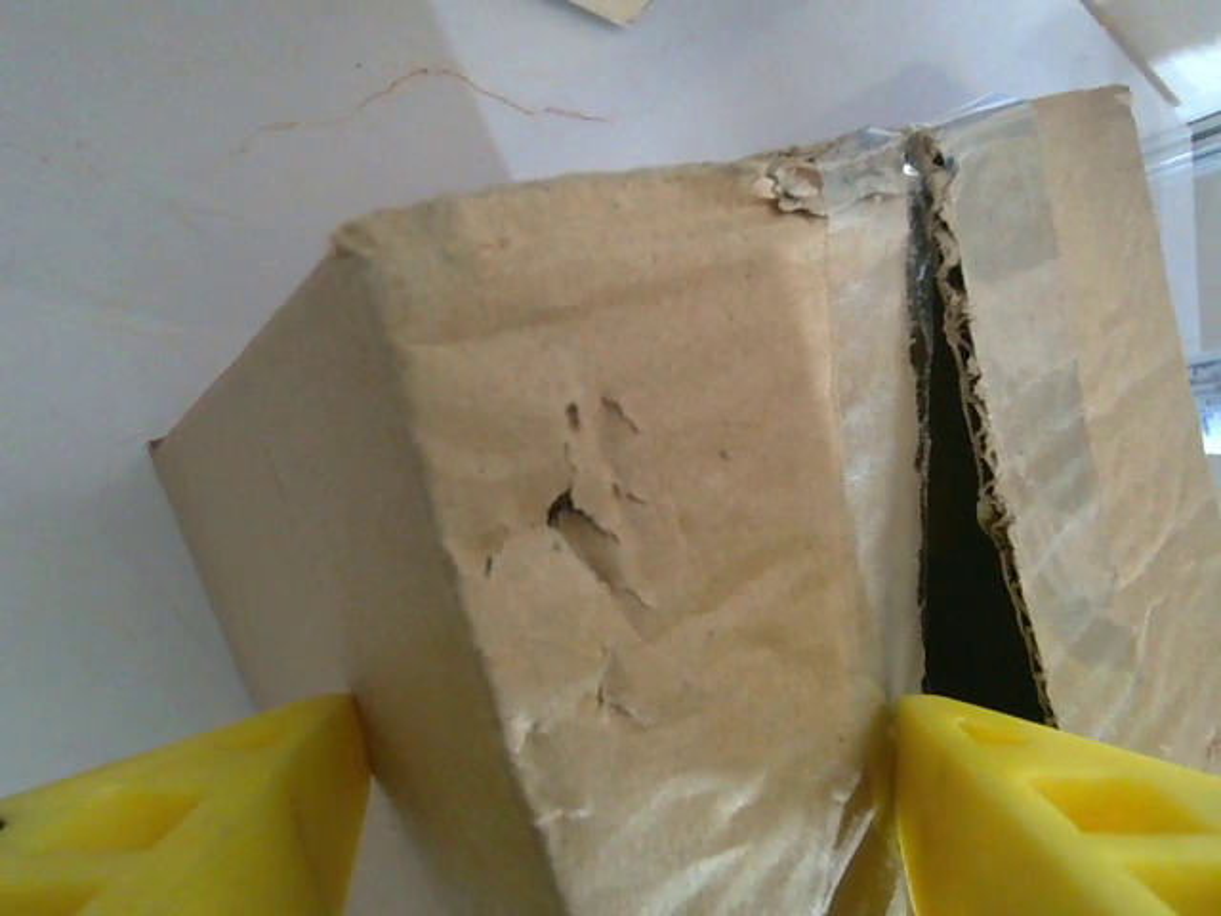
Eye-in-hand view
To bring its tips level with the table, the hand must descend 12.9 centimeters.
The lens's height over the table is 20.6 centimeters.
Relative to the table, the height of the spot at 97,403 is 0.0 centimeters.
